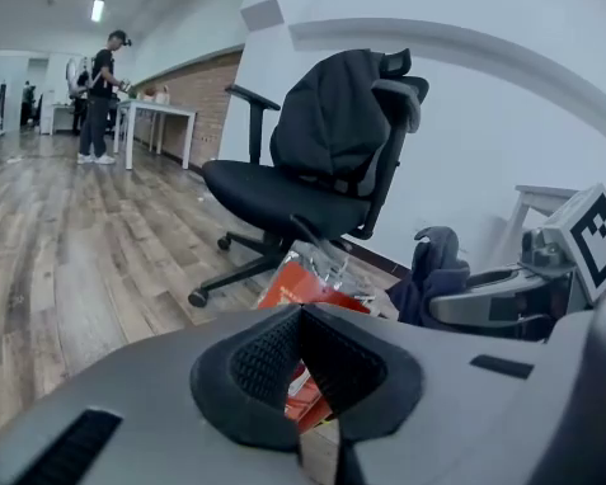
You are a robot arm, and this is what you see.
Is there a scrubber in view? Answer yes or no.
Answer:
no
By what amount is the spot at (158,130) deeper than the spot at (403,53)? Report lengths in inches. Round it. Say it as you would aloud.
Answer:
seventy-six inches
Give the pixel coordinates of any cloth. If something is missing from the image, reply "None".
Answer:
(438,267)
